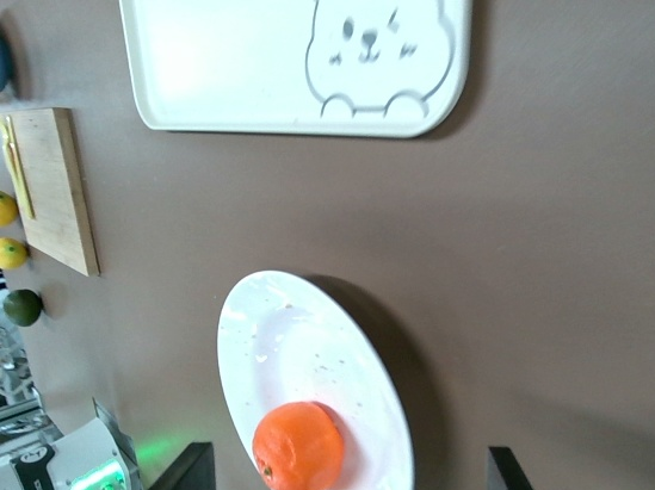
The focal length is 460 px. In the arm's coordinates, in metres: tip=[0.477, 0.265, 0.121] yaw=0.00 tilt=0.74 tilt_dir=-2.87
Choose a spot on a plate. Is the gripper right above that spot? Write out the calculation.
Plate: at (290, 346)
Where the gripper would land: (516, 343)
Error right in the picture ≈ -0.194 m
Error up in the picture ≈ -0.053 m
Picture right, in the arm's axes = (cos(yaw), sin(yaw)) = (cos(0.00), sin(0.00)) = (1.000, 0.000)
Picture up, in the arm's axes = (-sin(yaw), cos(yaw)) = (0.000, 1.000)
Move = error right · picture right + error up · picture up = -0.194 · (1.000, 0.000) + (-0.053) · (0.000, 1.000) = (-0.194, -0.053) m
Goal = tip + move = (0.477, 0.265) + (-0.194, -0.053) = (0.283, 0.212) m
Distance to move = √((-0.194)² + (-0.053)²) = 0.201 m
Lined up (within 0.02 m)? 0.201 ≥ 0.02, so no
